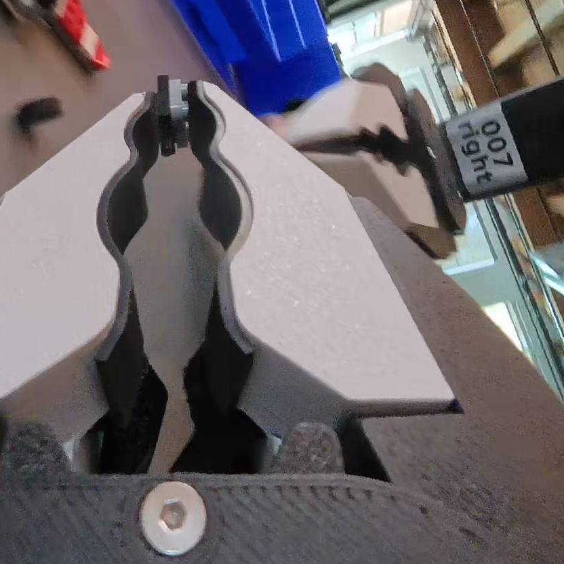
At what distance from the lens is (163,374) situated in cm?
23.5

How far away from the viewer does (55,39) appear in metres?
0.203

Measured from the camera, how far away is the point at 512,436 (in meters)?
0.072

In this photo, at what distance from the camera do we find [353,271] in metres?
0.086

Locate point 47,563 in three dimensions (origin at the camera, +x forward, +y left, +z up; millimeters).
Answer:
(52, 21, -24)

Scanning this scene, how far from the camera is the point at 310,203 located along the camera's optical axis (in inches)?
3.78

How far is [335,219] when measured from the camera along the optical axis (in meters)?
0.094

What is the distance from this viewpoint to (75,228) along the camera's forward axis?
0.276 feet

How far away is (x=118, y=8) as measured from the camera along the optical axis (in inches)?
11.25

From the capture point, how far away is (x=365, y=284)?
0.085 meters
